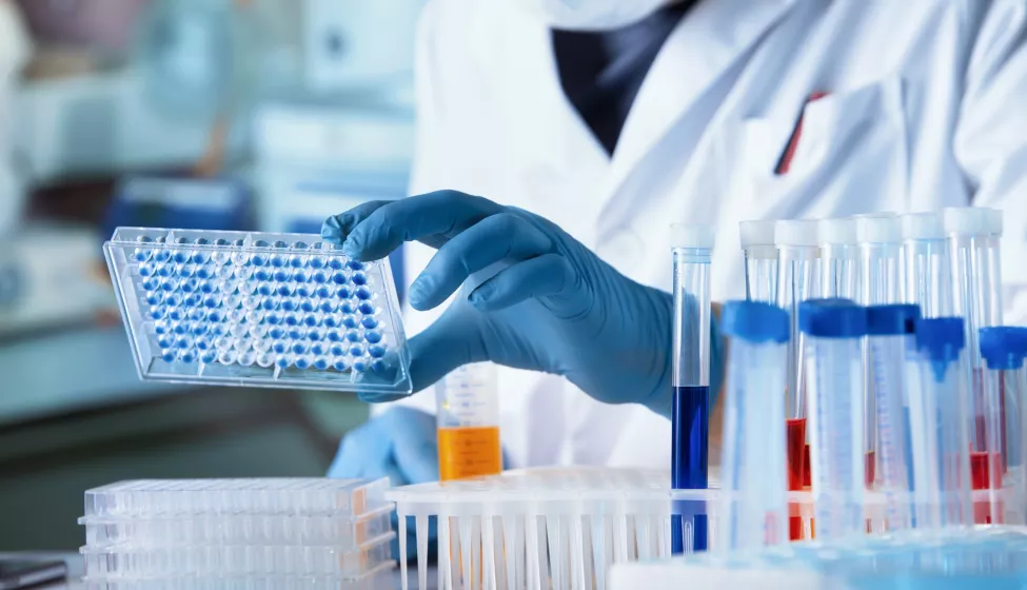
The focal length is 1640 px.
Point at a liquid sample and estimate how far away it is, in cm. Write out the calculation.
Position in the image: (690, 461)
Opposite edges: (682, 552), (692, 386)
Span in pixels = sqrt((692 - 682)**2 + (552 - 386)**2) = 166 px
True span ~ 6.9 cm
Depth = focal length * true span / span in pixels = 1640 * 6.9 / 166 = 68.2 cm
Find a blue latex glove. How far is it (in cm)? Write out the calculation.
Position in the image: (520, 298)
Opposite edges: (334, 216), (716, 387)
Span in pixels = sqrt((716 - 334)**2 + (387 - 216)**2) = 419 px
True span ~ 19.1 cm
Depth = focal length * true span / span in pixels = 1640 * 19.1 / 419 = 74.8 cm
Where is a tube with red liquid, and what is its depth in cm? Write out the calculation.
Position in the image: (790, 298)
Opposite edges: (796, 538), (800, 219)
Span in pixels = sqrt((800 - 796)**2 + (538 - 219)**2) = 319 px
True span ~ 12.9 cm
Depth = focal length * true span / span in pixels = 1640 * 12.9 / 319 = 66.3 cm
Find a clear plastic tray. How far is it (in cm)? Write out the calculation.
Position in the image: (237, 531)
Opposite edges: (85, 531), (391, 529)
Span in pixels = sqrt((391 - 85)**2 + (531 - 529)**2) = 306 px
True span ~ 12.6 cm
Depth = focal length * true span / span in pixels = 1640 * 12.6 / 306 = 67.5 cm
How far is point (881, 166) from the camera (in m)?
0.907
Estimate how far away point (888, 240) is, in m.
0.639
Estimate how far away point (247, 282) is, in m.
0.702
